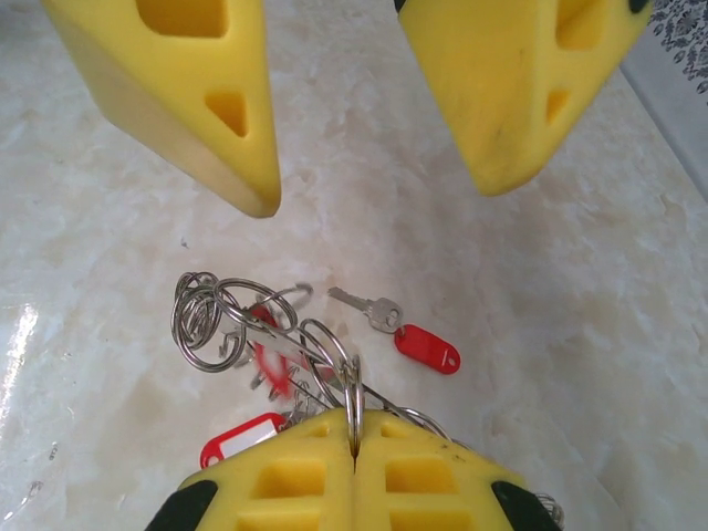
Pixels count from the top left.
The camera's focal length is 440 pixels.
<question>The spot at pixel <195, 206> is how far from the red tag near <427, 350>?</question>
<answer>As the crow flies, the red tag near <427, 350> to the spot at pixel <195, 206> is 0.190 metres.</answer>
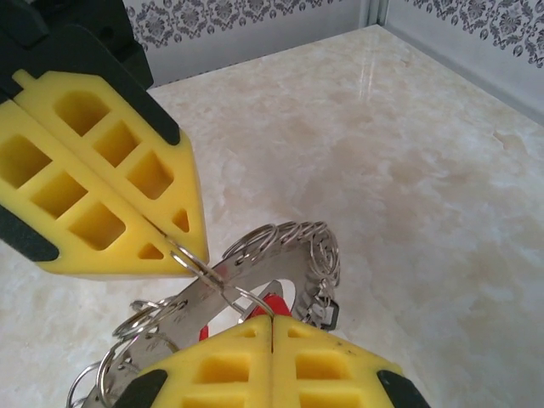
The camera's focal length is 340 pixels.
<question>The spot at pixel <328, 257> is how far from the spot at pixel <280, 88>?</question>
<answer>As the crow flies, the spot at pixel <280, 88> to the spot at pixel <328, 257> is 0.430 metres.</answer>
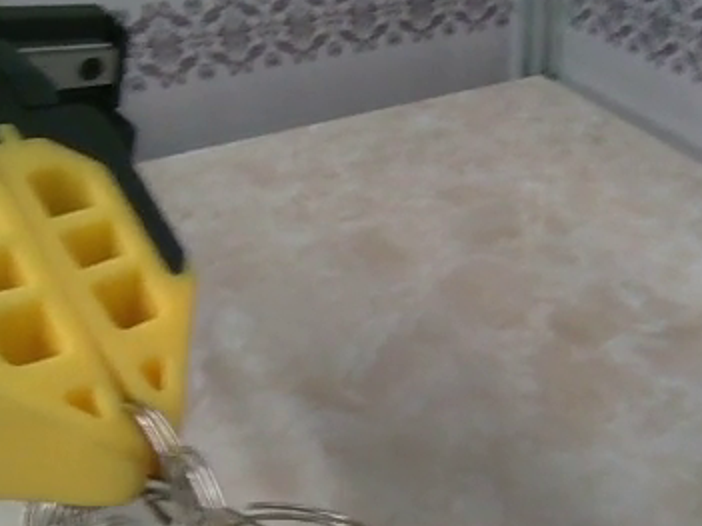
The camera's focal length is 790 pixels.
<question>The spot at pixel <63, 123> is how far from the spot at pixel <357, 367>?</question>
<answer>As the crow flies, the spot at pixel <357, 367> to the spot at pixel <63, 123> is 0.284 metres.</answer>
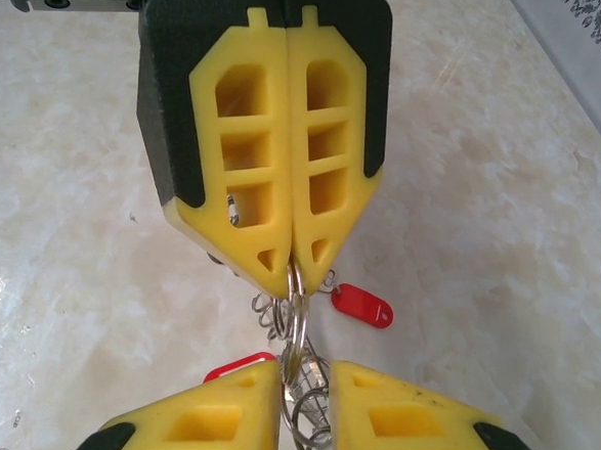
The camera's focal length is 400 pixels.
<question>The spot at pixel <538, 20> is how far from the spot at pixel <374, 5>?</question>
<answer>As the crow flies, the spot at pixel <374, 5> to the spot at pixel <538, 20> is 0.707 metres.</answer>
